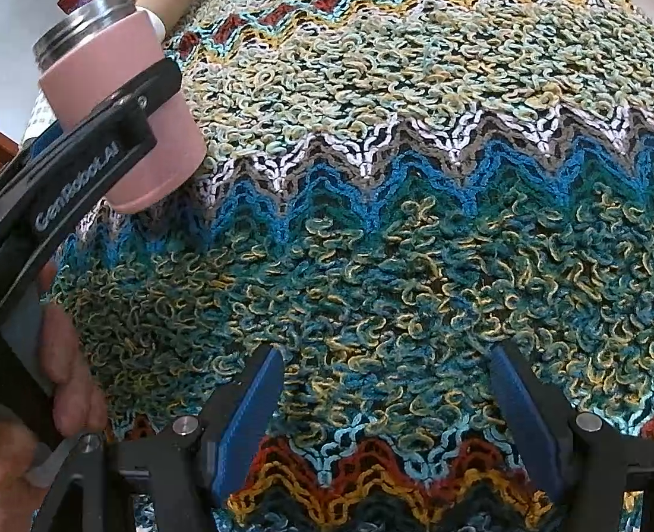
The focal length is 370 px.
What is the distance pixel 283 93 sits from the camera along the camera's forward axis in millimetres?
185

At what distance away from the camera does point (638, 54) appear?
121 mm

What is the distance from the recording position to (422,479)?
0.387 ft

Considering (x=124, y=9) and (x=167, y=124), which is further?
(x=167, y=124)

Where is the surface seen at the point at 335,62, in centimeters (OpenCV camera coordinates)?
(0.1, -11.2, 18.1)

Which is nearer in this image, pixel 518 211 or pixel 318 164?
pixel 518 211

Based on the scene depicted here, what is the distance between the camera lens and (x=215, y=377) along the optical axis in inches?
6.14

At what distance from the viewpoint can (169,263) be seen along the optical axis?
182 mm

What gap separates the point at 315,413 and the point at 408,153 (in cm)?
11.6

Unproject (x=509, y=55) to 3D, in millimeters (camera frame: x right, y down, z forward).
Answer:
(89, -107, 146)

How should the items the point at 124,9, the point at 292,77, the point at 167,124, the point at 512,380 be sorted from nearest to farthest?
the point at 512,380
the point at 124,9
the point at 167,124
the point at 292,77

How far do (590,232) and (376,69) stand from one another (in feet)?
0.43

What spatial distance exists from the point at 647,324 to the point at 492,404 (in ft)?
0.23

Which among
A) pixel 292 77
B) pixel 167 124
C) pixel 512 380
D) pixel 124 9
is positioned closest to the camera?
pixel 512 380

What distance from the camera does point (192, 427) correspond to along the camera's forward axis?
7.8 centimetres

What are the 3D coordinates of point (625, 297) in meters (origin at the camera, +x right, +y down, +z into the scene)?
(0.112, 0.013, 0.105)

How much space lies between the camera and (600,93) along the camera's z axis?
12.5 cm

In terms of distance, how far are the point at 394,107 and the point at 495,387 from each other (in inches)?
5.07

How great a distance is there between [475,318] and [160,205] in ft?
0.58

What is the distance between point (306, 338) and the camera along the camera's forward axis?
144 millimetres

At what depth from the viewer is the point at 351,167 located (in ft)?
0.53

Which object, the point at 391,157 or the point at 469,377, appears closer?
the point at 469,377

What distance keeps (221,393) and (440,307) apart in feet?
0.27
